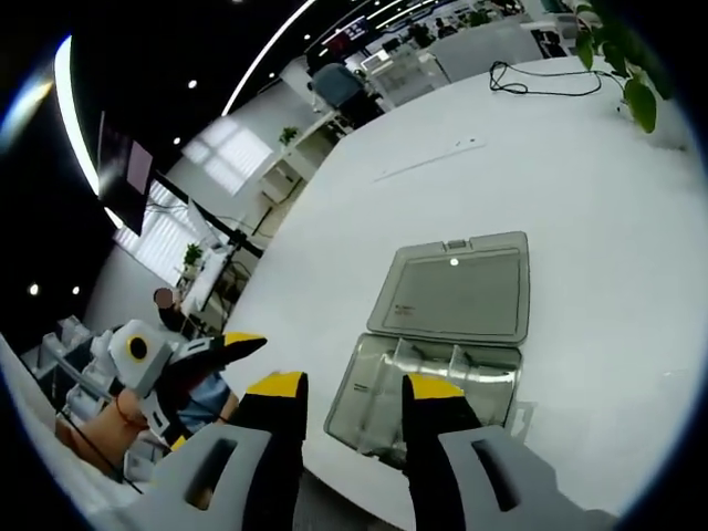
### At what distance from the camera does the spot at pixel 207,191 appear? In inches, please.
The depth is 157.9 inches.

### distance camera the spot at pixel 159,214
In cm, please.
That's 339.8 centimetres.

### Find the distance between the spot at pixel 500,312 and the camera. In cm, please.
Close to 17.2 centimetres.

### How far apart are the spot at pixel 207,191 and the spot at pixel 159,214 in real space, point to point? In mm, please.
My estimate is 1152 millimetres.

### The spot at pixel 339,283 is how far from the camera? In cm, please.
Maybe 39.7 centimetres.

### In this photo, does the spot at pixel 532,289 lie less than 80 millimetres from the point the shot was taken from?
Nope.

